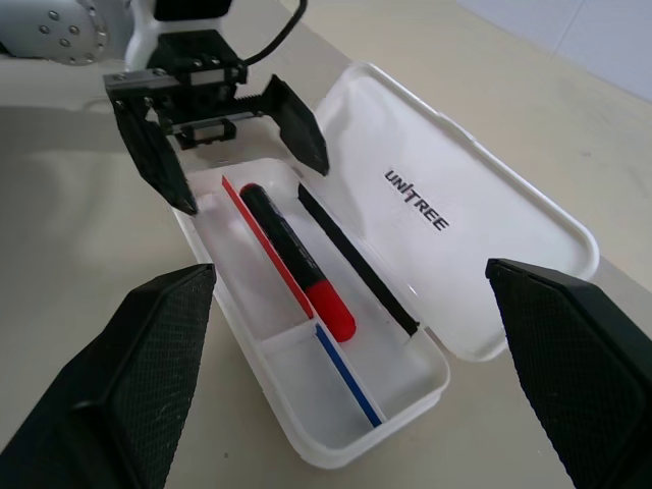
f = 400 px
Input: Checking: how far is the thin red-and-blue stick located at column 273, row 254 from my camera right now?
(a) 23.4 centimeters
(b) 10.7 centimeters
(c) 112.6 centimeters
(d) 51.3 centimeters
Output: (a) 23.4 centimeters
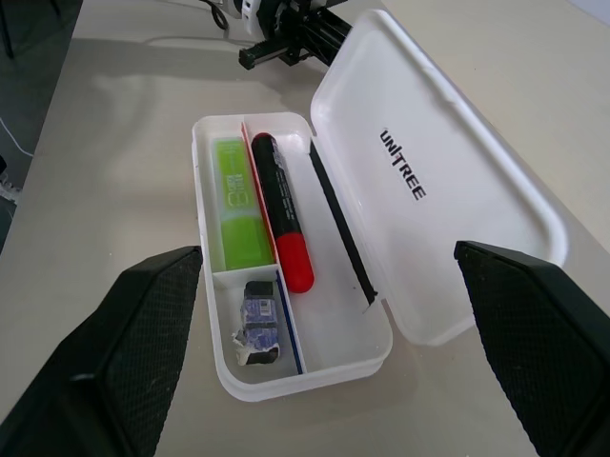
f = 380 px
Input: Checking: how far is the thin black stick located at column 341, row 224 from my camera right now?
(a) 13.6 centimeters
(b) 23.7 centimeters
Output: (b) 23.7 centimeters
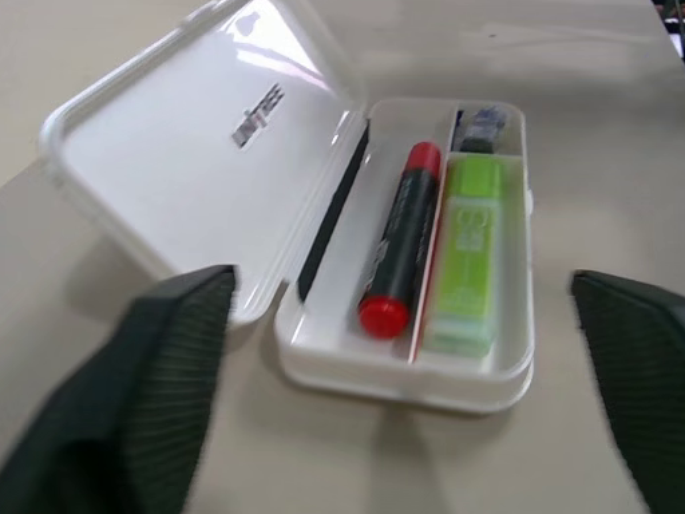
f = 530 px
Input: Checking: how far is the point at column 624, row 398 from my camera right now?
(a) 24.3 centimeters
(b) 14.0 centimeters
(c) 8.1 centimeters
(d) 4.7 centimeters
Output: (c) 8.1 centimeters
